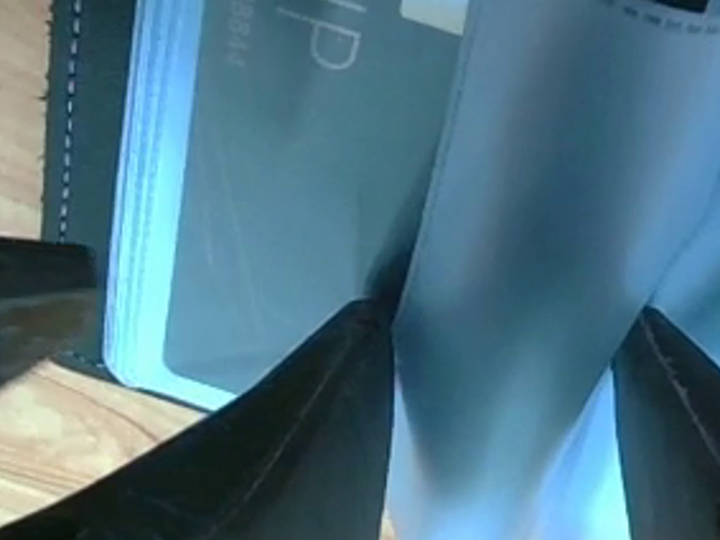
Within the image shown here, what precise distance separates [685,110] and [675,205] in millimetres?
13

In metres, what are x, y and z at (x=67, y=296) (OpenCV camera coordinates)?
(-0.027, 0.002, 0.108)

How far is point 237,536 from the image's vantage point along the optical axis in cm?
7.5

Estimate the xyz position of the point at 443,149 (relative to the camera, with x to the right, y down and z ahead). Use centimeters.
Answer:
(1.0, -1.4, 12.9)

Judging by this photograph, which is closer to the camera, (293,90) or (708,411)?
(708,411)

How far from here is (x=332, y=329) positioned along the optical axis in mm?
132

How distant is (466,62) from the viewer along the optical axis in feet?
0.397

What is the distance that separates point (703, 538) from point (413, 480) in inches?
2.76

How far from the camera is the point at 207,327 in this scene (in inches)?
6.37

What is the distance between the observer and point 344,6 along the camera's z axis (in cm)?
12.7

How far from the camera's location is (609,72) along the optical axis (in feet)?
0.350

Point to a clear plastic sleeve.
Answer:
(566, 154)

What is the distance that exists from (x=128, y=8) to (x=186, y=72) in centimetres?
1.0

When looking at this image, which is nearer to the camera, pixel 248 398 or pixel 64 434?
pixel 248 398

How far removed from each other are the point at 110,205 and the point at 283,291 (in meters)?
0.026

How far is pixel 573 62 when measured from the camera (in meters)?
0.107

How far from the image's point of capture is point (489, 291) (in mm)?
127

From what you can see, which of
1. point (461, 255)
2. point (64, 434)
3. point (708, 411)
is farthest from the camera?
point (64, 434)
